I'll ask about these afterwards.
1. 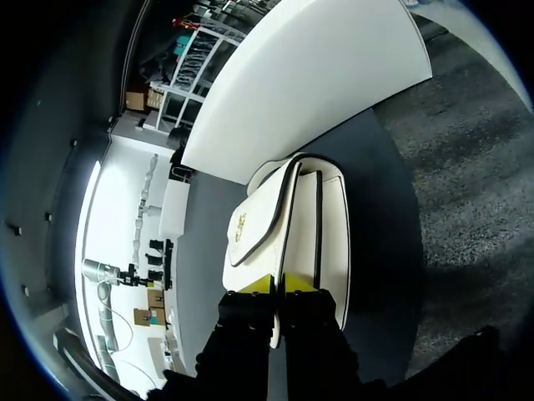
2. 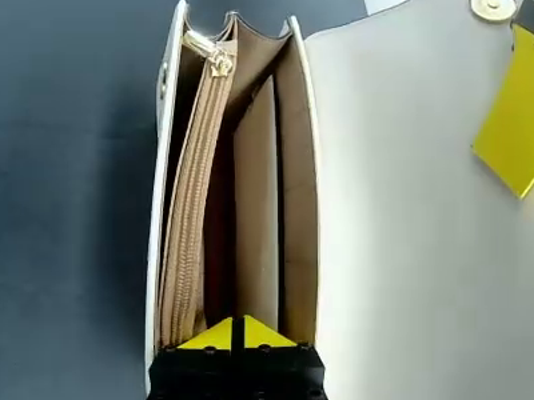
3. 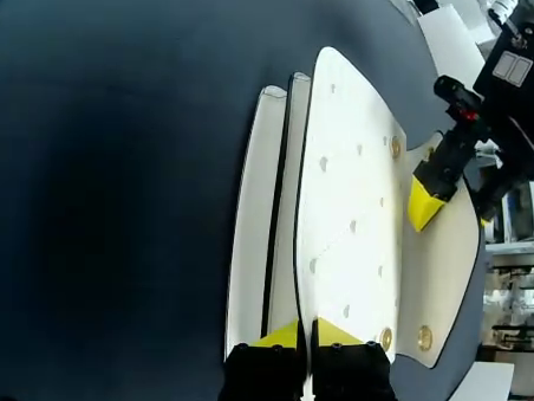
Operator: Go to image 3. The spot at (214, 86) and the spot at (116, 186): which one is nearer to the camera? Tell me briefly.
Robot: The spot at (116, 186) is closest.
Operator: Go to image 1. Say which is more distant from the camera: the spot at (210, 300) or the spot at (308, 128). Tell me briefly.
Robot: I think the spot at (210, 300).
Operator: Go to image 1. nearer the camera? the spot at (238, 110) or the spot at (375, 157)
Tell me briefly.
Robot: It's the spot at (375, 157).
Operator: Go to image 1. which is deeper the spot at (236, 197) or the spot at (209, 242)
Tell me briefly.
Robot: the spot at (209, 242)
